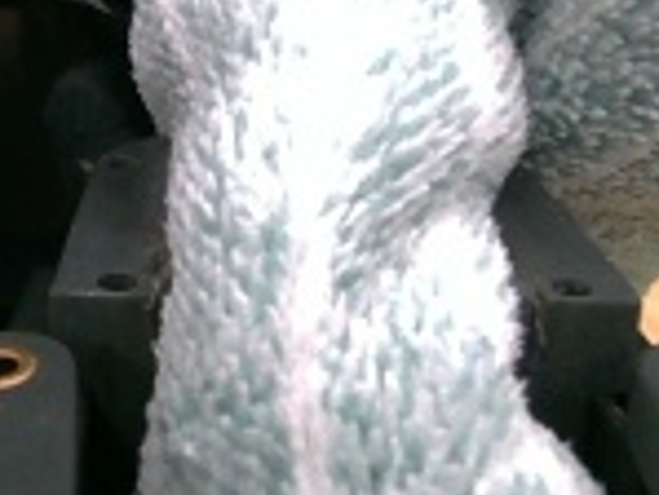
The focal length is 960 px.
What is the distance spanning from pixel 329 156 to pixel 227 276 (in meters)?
0.01

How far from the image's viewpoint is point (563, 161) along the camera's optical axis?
0.329 feet

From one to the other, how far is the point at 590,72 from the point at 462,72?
2.2 centimetres

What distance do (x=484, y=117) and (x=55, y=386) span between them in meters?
0.04

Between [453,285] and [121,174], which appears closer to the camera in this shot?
[453,285]

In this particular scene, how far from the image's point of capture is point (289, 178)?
71mm

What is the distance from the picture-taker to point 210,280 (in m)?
0.07

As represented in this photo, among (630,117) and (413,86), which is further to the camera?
(630,117)

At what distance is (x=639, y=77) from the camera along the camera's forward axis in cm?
9.1

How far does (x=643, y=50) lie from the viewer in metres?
0.09

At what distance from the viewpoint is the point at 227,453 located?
69 mm

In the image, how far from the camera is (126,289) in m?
0.08

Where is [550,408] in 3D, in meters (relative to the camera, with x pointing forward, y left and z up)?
(0.080, -0.017, -0.013)

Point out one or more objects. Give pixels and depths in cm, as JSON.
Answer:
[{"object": "fluffy towel", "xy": [351, 324], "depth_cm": 7.0}]

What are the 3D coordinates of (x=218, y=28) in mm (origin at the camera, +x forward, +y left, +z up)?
(75, 9, 17)

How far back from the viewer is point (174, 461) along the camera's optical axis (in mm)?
71

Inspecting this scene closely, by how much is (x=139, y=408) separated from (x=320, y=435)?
0.059 ft
